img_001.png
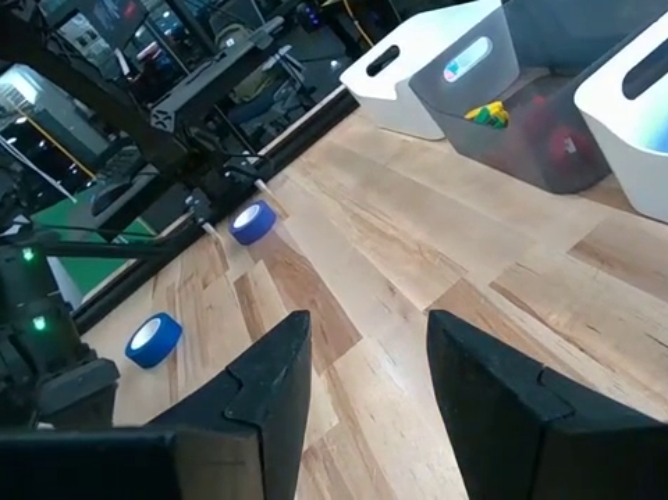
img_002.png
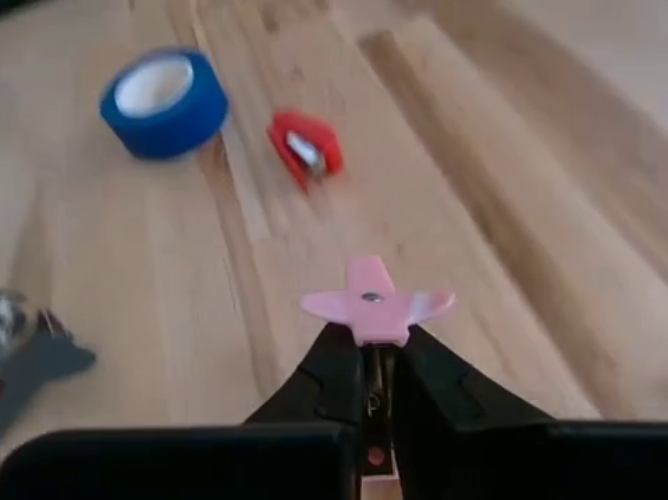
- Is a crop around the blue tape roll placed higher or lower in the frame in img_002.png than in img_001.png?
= higher
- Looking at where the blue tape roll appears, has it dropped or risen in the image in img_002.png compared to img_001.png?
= risen
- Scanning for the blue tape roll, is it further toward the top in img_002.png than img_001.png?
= yes
